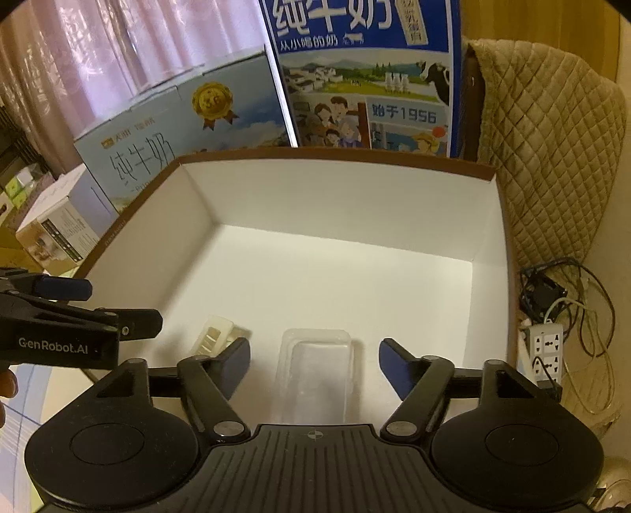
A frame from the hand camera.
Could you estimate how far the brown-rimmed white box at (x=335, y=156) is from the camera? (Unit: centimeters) The camera is 25 cm from the brown-rimmed white box at (x=335, y=156).
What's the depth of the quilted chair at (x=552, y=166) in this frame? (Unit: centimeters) Its depth is about 38 cm.
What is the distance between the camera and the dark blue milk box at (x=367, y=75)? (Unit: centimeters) The depth is 27 cm.
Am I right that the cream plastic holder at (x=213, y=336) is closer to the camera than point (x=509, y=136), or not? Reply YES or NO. YES
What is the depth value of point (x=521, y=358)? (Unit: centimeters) Estimated at 21 cm.
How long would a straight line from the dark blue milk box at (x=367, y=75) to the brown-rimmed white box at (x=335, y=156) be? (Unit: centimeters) Estimated: 13 cm.
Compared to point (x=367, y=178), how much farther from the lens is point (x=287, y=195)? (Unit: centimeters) 5 cm more distance.
